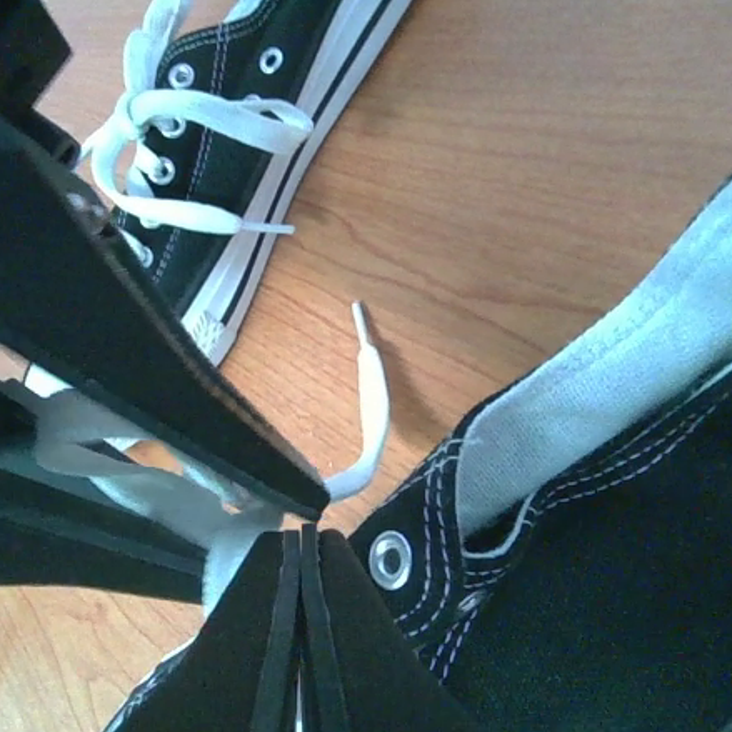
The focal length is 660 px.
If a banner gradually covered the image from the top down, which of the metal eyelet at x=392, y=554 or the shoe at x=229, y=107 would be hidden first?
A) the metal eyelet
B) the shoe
B)
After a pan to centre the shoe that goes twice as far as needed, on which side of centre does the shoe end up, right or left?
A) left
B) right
B)
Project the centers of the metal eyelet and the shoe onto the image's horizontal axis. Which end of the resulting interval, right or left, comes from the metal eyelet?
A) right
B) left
A)
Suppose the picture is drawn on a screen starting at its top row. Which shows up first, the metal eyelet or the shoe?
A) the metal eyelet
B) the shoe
B)
